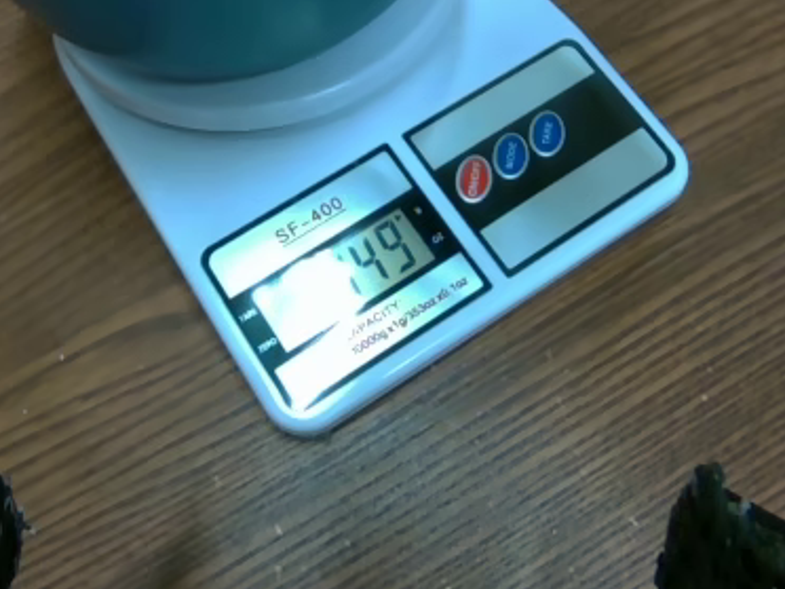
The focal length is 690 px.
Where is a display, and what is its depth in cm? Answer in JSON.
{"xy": [342, 277], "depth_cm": 20.2}
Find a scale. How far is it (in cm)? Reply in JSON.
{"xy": [385, 184], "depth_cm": 21.1}
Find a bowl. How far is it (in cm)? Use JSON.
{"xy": [216, 15], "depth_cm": 15.9}
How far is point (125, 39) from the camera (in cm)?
17.0
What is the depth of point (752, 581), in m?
0.077
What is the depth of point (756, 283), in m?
0.213
